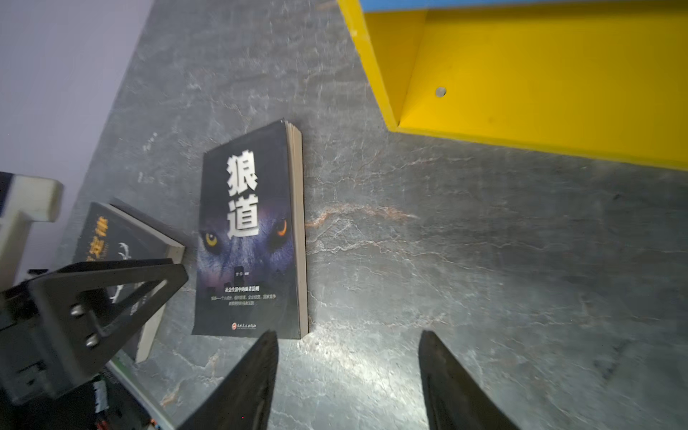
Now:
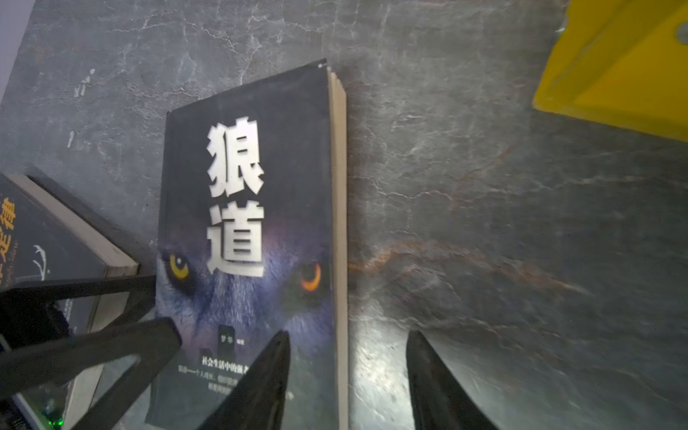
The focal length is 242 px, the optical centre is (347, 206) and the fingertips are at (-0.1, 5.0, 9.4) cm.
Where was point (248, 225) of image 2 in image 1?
[250, 207]
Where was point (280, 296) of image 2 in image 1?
[267, 242]
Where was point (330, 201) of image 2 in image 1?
[289, 187]
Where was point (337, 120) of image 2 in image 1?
[292, 146]
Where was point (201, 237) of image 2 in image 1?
[224, 219]
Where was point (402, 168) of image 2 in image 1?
[330, 168]
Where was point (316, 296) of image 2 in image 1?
[285, 237]
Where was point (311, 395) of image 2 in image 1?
[284, 294]
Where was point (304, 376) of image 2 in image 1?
[280, 284]
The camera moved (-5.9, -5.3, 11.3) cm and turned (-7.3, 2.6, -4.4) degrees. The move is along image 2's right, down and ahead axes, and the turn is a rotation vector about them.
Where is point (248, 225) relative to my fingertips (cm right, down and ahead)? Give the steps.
Same point in image 1: (250, 207)
Lens distortion: small
Without the rotation = (250, 207) rotated by (7.3, -2.6, 4.4) degrees = (237, 168)
Shift in y = 168 - 225 = -57 px
Pixels from centre = 168 - 206 = -38 px
Depth = (focal length · move down - pixels from centre · move ahead) / shift = (242 · (-5.3) - (-38) · 11.3) / (-57) = (-1282.6 - (-429.4)) / (-57) = -853.2 / (-57) = 15.0 cm
Right of the camera = (x - centre x) · depth / focal length = (248 - 347) · 15.0 / 242 = -6.1 cm
Down from the camera = (y - centre y) · depth / focal length = (225 - 206) · 15.0 / 242 = 1.2 cm
From the fingertips = (right, down, depth) - fingertips = (-6.1, 1.2, 15.0) - (-0.1, 5.0, 9.4) = (-6.0, -3.8, 5.6) cm
Is that point where the fingertips would close? no
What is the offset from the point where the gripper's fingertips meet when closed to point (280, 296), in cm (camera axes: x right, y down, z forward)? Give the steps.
Same point in image 1: (267, 242)
Lens distortion: small
Without the rotation = (267, 242) rotated by (7.3, -2.6, 4.4) degrees = (254, 205)
Shift in y = 205 - 296 = -91 px
Pixels from centre = 205 - 206 = -1 px
Depth = (focal length · move down - pixels from centre · move ahead) / shift = (242 · (-5.3) - (-1) · 11.3) / (-91) = (-1282.6 - (-11.3)) / (-91) = -1271.3 / (-91) = 14.0 cm
Right of the camera ≈ -3.9 cm
Down from the camera ≈ 4.9 cm
From the fingertips = (right, down, depth) - fingertips = (-3.9, 4.9, 14.0) - (-0.1, 5.0, 9.4) = (-3.8, -0.1, 4.6) cm
Is that point where the fingertips would close? no
